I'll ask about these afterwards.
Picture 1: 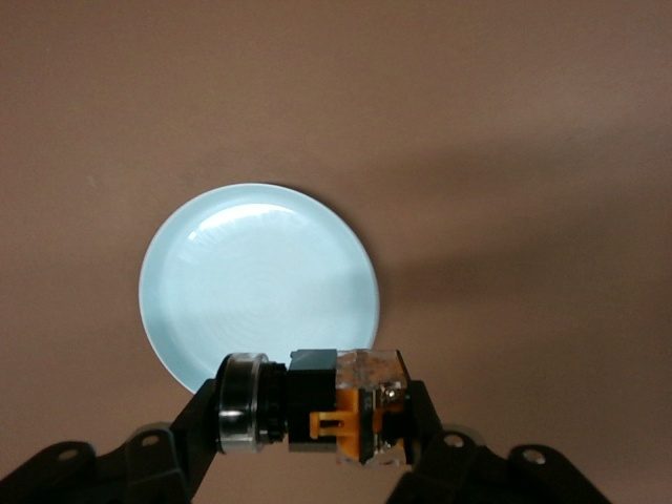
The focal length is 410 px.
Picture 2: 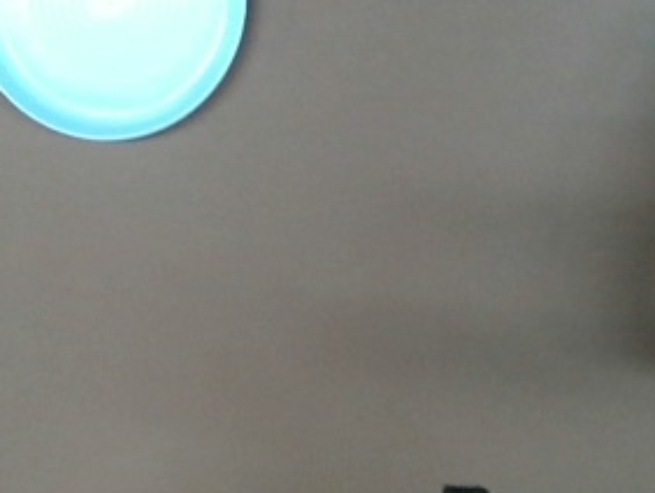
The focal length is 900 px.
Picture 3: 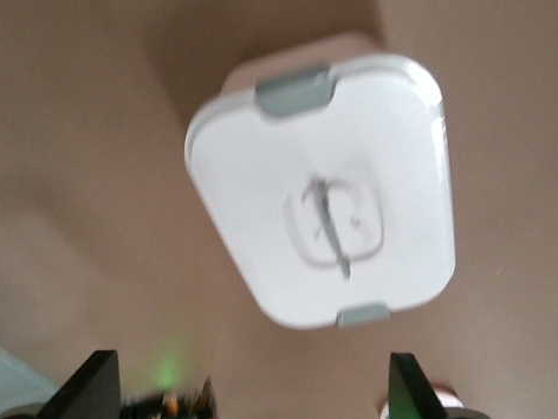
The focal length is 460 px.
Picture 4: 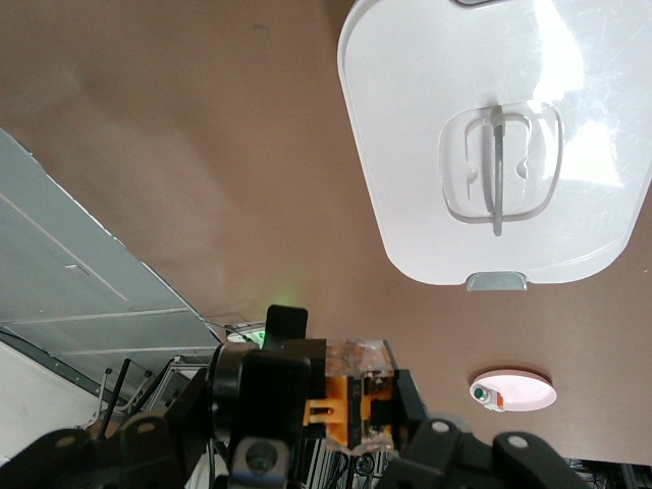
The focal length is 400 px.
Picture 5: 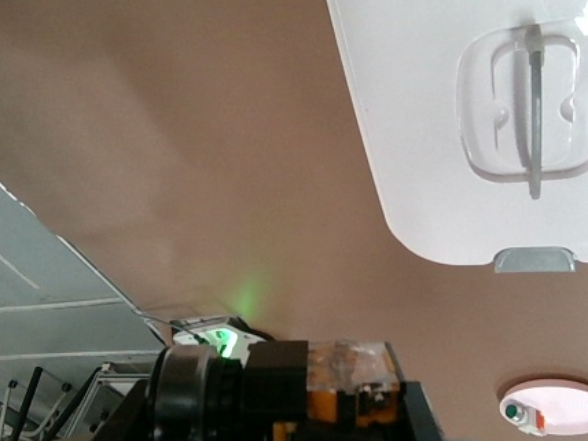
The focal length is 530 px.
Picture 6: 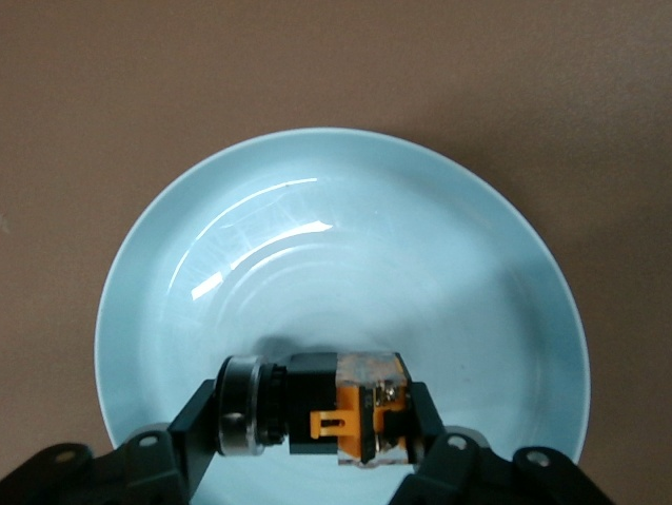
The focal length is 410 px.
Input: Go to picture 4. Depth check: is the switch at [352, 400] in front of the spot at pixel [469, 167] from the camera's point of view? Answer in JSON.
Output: {"result": true}
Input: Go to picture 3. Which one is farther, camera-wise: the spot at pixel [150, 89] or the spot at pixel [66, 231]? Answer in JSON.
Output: {"result": "spot at pixel [66, 231]"}
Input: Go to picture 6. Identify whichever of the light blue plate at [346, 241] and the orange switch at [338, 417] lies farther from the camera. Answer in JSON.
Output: {"result": "light blue plate"}
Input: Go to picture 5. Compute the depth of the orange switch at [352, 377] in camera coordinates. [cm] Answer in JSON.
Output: {"result_cm": 13.0}
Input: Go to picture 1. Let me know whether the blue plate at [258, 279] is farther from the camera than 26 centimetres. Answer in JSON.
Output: {"result": true}
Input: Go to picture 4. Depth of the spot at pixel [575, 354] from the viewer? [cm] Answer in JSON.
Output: {"result_cm": 77.7}
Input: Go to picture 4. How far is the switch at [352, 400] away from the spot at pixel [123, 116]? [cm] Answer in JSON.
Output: {"result_cm": 60.2}
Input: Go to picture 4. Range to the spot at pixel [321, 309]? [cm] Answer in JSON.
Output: {"result_cm": 84.5}
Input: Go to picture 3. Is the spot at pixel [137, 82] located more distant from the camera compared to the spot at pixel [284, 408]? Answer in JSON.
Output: {"result": false}
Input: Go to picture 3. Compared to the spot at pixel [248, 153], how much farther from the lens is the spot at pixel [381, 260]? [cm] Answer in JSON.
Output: {"result_cm": 9.3}
